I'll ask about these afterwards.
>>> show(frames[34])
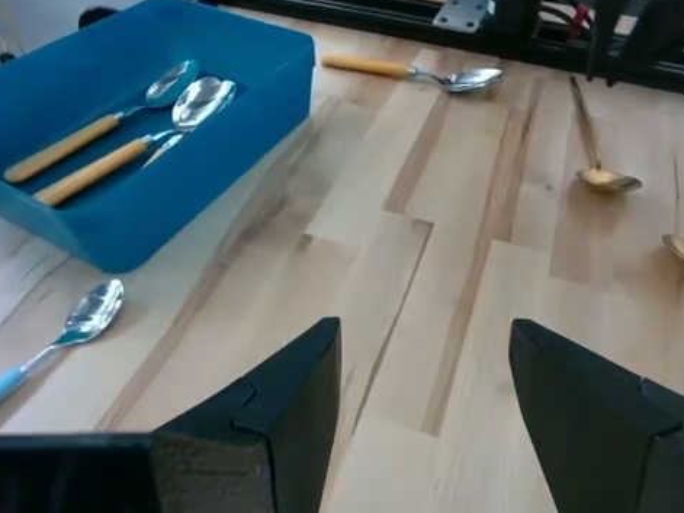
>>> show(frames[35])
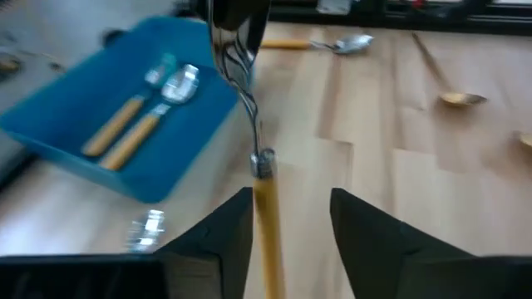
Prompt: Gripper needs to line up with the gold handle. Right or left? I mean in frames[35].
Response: left

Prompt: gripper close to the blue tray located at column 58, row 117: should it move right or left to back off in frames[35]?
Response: right

